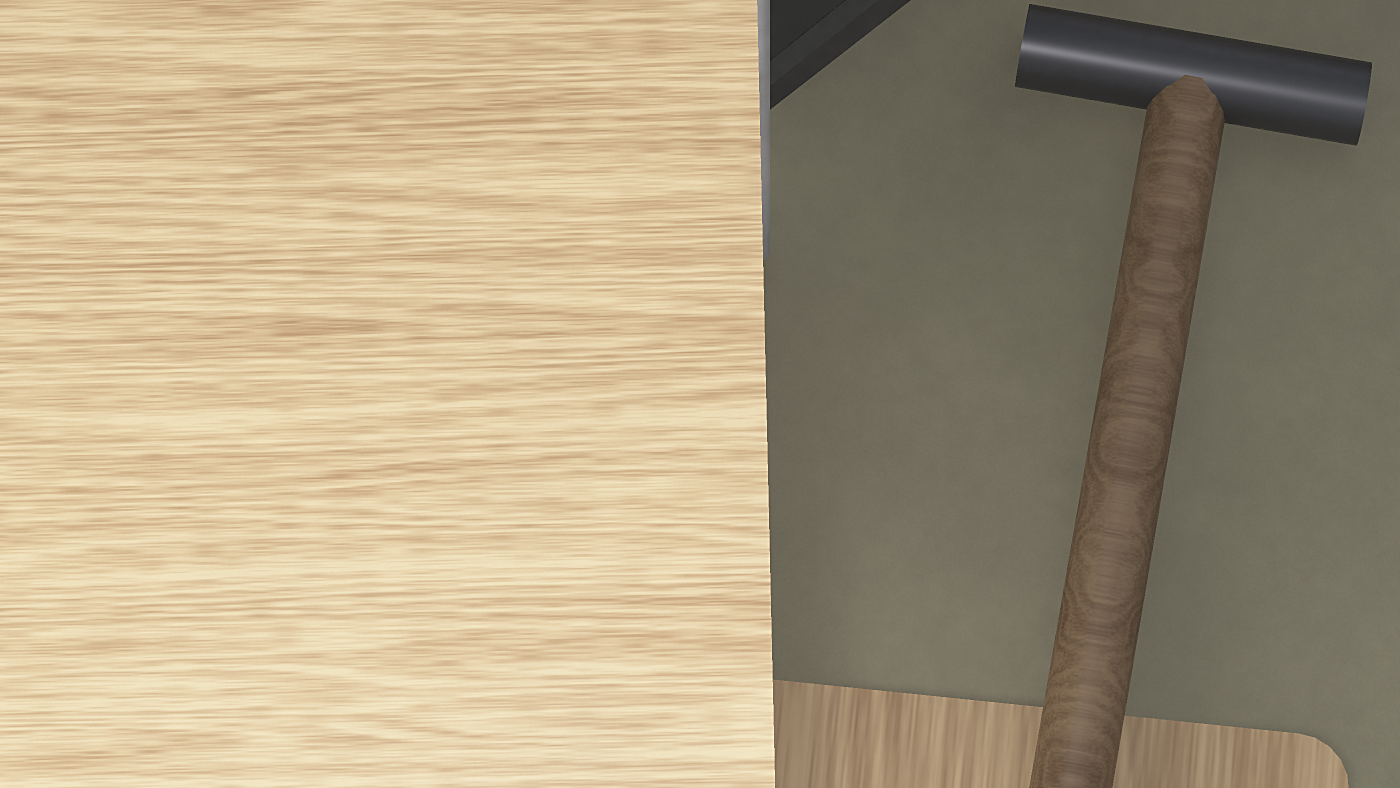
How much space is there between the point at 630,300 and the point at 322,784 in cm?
14.2

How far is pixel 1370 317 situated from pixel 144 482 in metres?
0.501

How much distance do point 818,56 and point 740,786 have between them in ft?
1.248

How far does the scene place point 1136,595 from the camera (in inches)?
60.44

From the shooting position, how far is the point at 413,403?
1230 millimetres

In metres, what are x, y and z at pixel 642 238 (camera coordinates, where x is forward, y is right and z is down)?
(1.241, -0.014, -0.039)

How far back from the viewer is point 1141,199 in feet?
5.154

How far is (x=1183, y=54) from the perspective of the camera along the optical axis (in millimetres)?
1579

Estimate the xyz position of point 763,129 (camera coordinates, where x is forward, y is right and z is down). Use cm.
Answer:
(147.1, 1.9, -7.8)

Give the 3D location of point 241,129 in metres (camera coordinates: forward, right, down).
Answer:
(1.250, -0.115, -0.066)

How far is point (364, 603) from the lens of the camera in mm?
1215

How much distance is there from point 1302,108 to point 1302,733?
19.7cm

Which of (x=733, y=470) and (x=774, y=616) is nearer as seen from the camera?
(x=733, y=470)

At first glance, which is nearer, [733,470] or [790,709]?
[733,470]

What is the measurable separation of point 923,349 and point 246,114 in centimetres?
38.2

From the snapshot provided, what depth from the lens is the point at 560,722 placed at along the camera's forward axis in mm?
1206

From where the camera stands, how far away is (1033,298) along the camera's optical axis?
62.43 inches

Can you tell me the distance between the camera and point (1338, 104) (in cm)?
157.5

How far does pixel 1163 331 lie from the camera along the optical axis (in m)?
1.555

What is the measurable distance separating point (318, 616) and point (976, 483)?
39.8 cm

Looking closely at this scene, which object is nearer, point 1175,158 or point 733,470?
point 733,470
